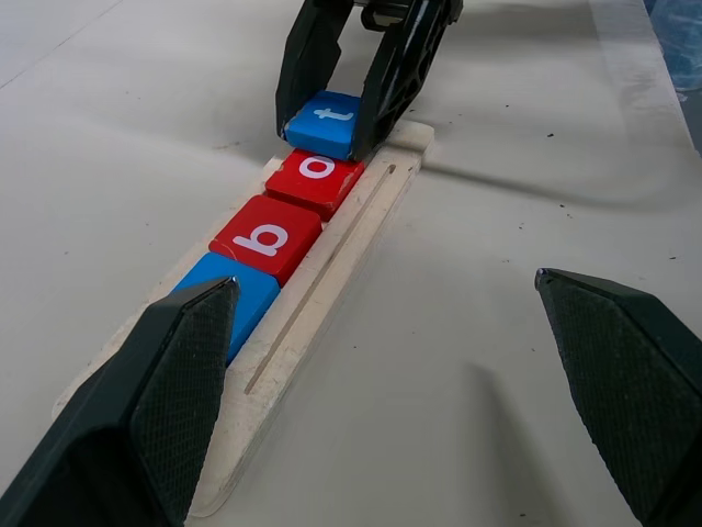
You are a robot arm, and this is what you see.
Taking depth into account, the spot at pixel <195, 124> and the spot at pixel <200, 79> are 4.9 cm apart.
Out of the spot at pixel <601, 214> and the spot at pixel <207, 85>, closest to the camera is the spot at pixel <601, 214>.
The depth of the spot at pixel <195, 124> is 22.1 cm.
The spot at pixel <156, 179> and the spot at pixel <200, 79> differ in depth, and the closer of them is the spot at pixel <156, 179>.
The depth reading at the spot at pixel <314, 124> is 17.8 cm.
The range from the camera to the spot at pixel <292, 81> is 18.0 cm.
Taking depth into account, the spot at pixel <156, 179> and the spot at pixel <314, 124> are 7.7 cm apart.
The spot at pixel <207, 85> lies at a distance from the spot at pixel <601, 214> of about 21.4 cm.
